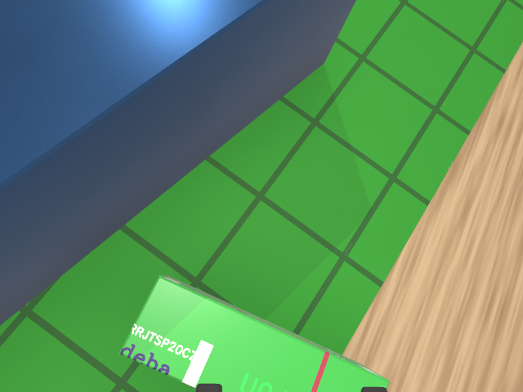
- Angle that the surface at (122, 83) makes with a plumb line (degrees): 90 deg
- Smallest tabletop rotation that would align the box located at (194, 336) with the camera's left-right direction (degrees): 24 deg
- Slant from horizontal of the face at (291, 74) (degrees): 90 deg
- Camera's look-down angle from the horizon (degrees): 75 deg
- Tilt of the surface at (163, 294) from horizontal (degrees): 0 deg
